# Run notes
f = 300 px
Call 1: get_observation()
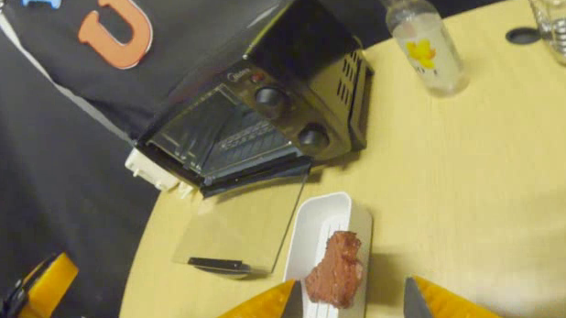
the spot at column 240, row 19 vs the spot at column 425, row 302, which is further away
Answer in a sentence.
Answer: Of the spot at column 240, row 19 and the spot at column 425, row 302, the more remote from the camera is the spot at column 240, row 19.
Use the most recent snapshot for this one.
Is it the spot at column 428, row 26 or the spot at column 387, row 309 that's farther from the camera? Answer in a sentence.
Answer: Of the spot at column 428, row 26 and the spot at column 387, row 309, the more remote from the camera is the spot at column 428, row 26.
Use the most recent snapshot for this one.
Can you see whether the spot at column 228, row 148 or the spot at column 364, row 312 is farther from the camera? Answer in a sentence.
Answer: Of the spot at column 228, row 148 and the spot at column 364, row 312, the one with the larger depth is the spot at column 228, row 148.
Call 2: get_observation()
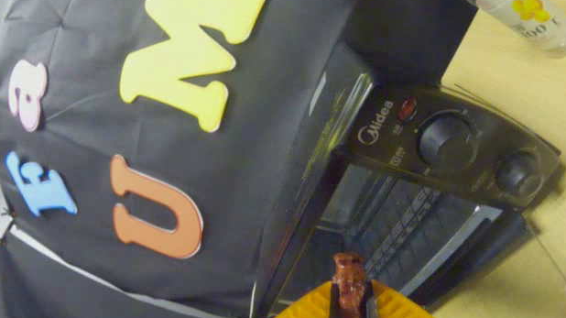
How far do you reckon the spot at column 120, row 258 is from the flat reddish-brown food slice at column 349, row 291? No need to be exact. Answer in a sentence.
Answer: distance from the spot at column 120, row 258 to the flat reddish-brown food slice at column 349, row 291 is roughly 40 inches
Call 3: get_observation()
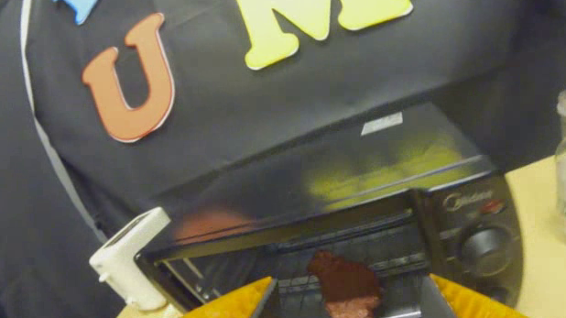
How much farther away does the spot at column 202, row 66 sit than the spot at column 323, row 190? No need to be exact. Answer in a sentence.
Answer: In this image, the spot at column 202, row 66 is behind the spot at column 323, row 190 by roughly 15 inches.
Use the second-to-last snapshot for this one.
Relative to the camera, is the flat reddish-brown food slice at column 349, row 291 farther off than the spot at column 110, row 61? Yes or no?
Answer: no
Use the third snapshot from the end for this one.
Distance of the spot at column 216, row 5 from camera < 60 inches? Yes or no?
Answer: yes
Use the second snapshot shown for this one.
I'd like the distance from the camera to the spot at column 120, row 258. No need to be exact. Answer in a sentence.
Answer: The estimated depth of the spot at column 120, row 258 from the camera is 34 inches.
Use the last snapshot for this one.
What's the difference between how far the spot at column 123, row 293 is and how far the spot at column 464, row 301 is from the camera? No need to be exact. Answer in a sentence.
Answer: The range offset of the spot at column 123, row 293 beyond the spot at column 464, row 301 is 15 inches.
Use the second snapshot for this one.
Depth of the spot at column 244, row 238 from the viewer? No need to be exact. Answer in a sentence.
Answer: Relative to the camera, the spot at column 244, row 238 sits at a depth of 30 inches.
